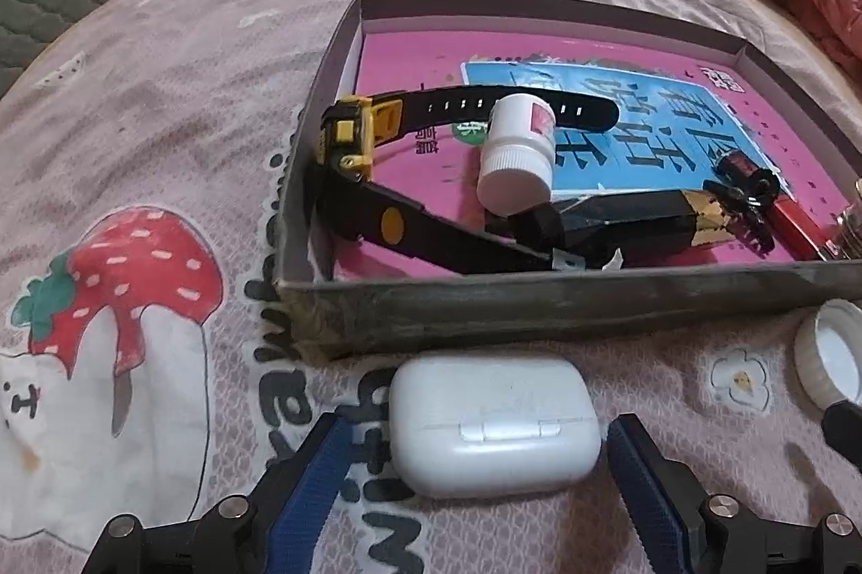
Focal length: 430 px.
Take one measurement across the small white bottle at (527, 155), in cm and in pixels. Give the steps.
True size ≈ 2.6 cm
Endpoints: (481, 152), (555, 158)
Size in the image = sqrt((555 - 481)^2 + (158 - 152)^2) = 74 px
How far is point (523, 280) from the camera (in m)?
0.102
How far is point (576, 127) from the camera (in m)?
0.183
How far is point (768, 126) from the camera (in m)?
0.224
